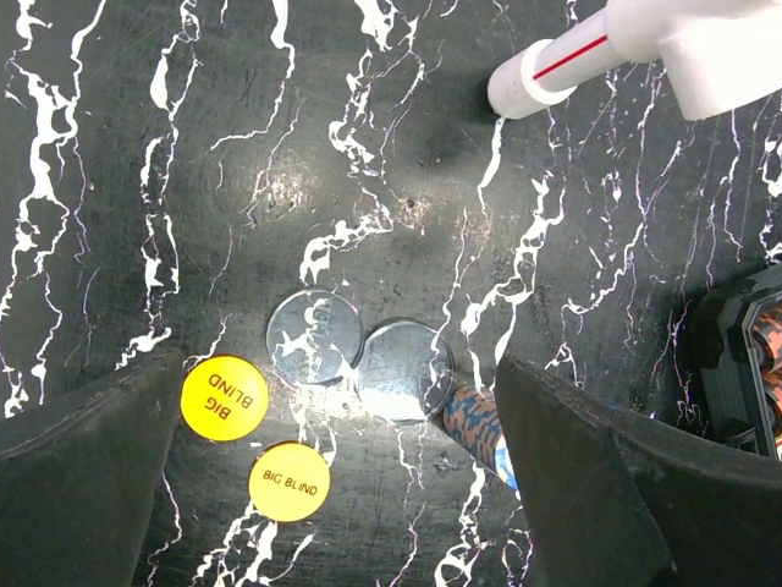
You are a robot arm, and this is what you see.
(1) Forward distance along the gripper's axis, fingertips to the yellow disc located at (226, 385)? [millimeters]
Solution: 72
(2) Looking at the image, is the yellow disc located at (226, 385) situated on the gripper's left or right?
Solution: left
